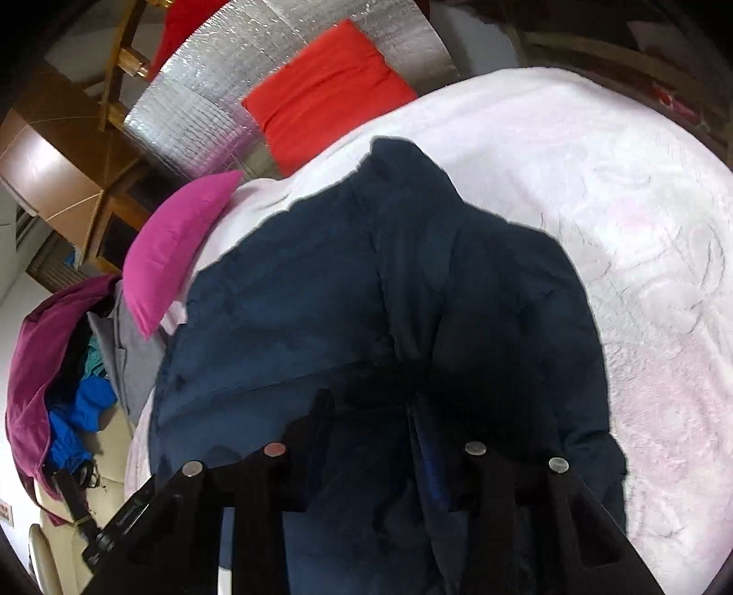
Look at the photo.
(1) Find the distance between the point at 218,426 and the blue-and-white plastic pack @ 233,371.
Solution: Not found.
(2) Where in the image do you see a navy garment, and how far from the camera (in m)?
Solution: 298,298, 0.17 metres
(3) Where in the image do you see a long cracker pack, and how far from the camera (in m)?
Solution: Not found.
